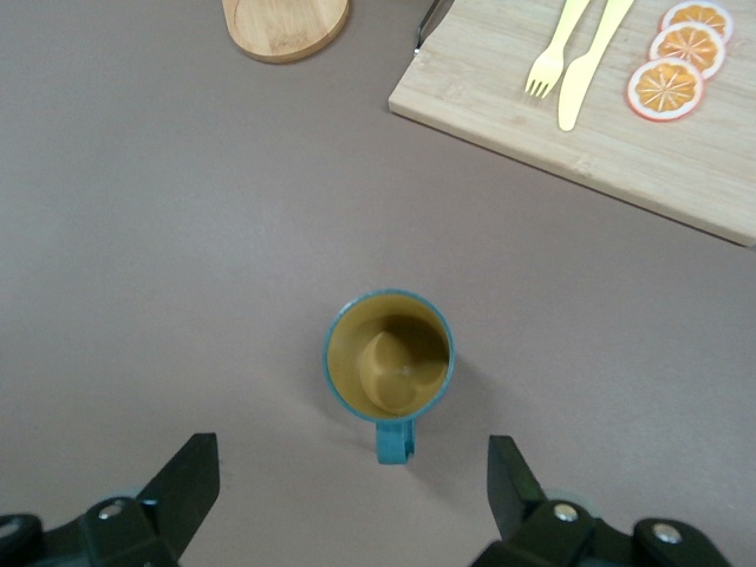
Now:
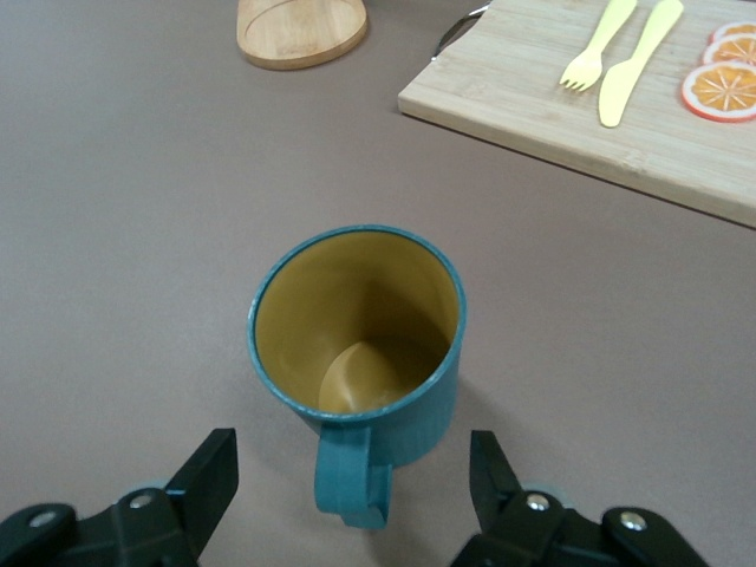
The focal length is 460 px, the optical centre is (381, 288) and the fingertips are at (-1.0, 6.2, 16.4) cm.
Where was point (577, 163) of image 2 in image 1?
[539, 164]
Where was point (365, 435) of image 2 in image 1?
[402, 426]
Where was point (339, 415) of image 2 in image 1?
[387, 421]
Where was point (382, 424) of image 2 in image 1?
[414, 418]
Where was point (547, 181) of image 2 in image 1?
[516, 180]
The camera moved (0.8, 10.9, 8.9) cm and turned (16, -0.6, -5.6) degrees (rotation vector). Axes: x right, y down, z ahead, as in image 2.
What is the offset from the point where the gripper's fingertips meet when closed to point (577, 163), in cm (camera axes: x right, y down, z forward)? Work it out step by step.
Same point in image 1: (539, 164)
Lens distortion: small
Corrected for the turn = (539, 164) rotated by (-16, 0.6, 5.6) degrees = (544, 311)
Disparity in y = 311 − 163 = 148 px
Pixels from centre = 311 − 288 = 23 px
Depth = (focal length × move down − pixels from centre × move ahead) / disparity = (460 × 10.9 − 23 × 8.9) / 148 = (5014 − 204.7) / 148 = 4809.3 / 148 = 32.5 cm
Right of the camera = (x − centre x) × depth / focal length = (577 − 381) × 32.5 / 460 = 13.8 cm
Down from the camera = (y − centre y) × depth / focal length = (163 − 288) × 32.5 / 460 = -8.8 cm
Offset = (right, down, depth) − fingertips = (13.8, -8.8, 32.5) − (-1.0, 6.2, 16.4) = (14.8, -15.0, 16.1) cm
Is that point where the fingertips would close? no
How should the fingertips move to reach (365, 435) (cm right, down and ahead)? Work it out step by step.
Same point in image 1: (402, 426)
Lens distortion: small
Corrected for the turn = (402, 426) rotated by (-16, 0.6, 5.6) degrees = (388, 585)
Disparity in y = 585 − 435 = 150 px
Pixels from centre = 585 − 288 = 297 px
Depth = (focal length × move down − pixels from centre × move ahead) / disparity = (460 × 10.9 − 297 × 8.9) / 150 = (5014 − 2643.3) / 150 = 2370.7 / 150 = 15.8 cm
Right of the camera = (x − centre x) × depth / focal length = (365 − 381) × 15.8 / 460 = -0.5 cm
Down from the camera = (y − centre y) × depth / focal length = (435 − 288) × 15.8 / 460 = 5.0 cm
Offset = (right, down, depth) − fingertips = (-0.5, 5.0, 15.8) − (-1.0, 6.2, 16.4) = (0.5, -1.2, -0.6) cm
Is that point where the fingertips would close? maybe
